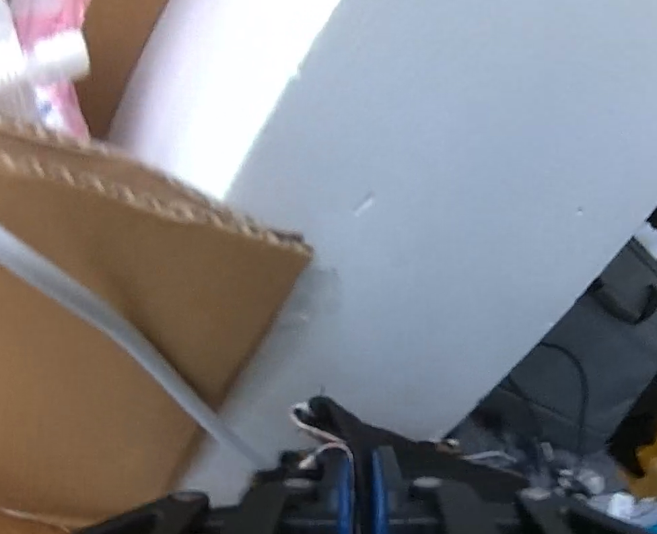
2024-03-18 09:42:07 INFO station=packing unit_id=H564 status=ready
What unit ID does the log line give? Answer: H564
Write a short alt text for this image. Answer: Gripper beside a cardboard box and pale surface
What's nearer the camera in this picture, the point located at (611,352) or the pale wall panel located at (461,102)? Answer: The pale wall panel.
Can you see whether the surface at (635,112) or the surface at (298,110) is farther from the camera? Answer: The surface at (635,112).
Could you estimate how far the surface at (655,142) is from the camera? Answer: ~21.5 centimeters.
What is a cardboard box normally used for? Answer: It is used for storing, packing or shipping things.
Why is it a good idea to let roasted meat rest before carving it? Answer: Resting helps the meat hold on to its juices when it is cut.
Which is closest to the camera between the surface at (149,39) and the surface at (593,392)? Answer: The surface at (149,39).
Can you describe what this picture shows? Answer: A brown cardboard box sits against a pale, flat surface, with a dark gripper at the bottom edge and some cables and clutter on the right.
